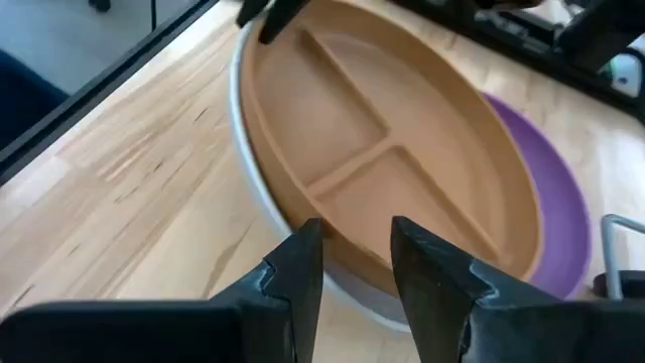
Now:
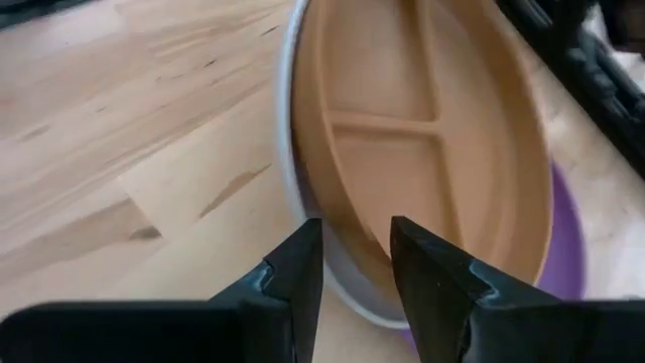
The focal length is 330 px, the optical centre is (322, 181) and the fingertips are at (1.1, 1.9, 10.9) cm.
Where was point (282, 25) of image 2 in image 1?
[212, 103]
